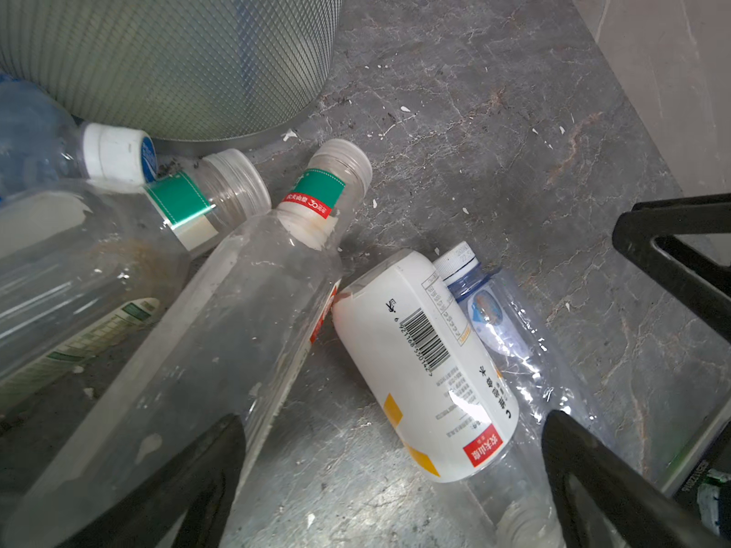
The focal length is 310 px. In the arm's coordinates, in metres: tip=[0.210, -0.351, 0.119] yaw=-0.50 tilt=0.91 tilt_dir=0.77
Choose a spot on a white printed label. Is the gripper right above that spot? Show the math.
White printed label: at (411, 341)
Spot straight below the gripper: (328, 416)
Error right in the picture ≈ 0.024 m
Error up in the picture ≈ 0.034 m
Picture right, in the arm's axes = (cos(yaw), sin(yaw)) = (cos(-0.50), sin(-0.50)) = (0.878, -0.479)
Picture up, in the arm's axes = (-sin(yaw), cos(yaw)) = (0.479, 0.878)
Move = error right × picture right + error up × picture up = 0.024 × (0.878, -0.479) + 0.034 × (0.479, 0.878) = (0.037, 0.018) m
New position = tip + move = (0.210, -0.351) + (0.037, 0.018) = (0.247, -0.333) m
Distance to move = √(0.037² + 0.018²) = 0.041 m
Lined up (within 0.02 m)? 0.041 ≥ 0.02, so no
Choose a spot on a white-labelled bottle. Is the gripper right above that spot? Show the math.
White-labelled bottle: at (219, 358)
Spot straight below the gripper: (328, 416)
Error right in the picture ≈ -0.057 m
Error up in the picture ≈ 0.025 m
Picture right, in the arm's axes = (cos(yaw), sin(yaw)) = (cos(-0.50), sin(-0.50)) = (0.878, -0.479)
Picture up, in the arm's axes = (-sin(yaw), cos(yaw)) = (0.479, 0.878)
Move = error right × picture right + error up × picture up = -0.057 × (0.878, -0.479) + 0.025 × (0.479, 0.878) = (-0.038, 0.049) m
New position = tip + move = (0.210, -0.351) + (-0.038, 0.049) = (0.172, -0.302) m
Distance to move = √((-0.038)² + 0.049²) = 0.062 m
Lined up (within 0.02 m)? 0.062 ≥ 0.02, so no
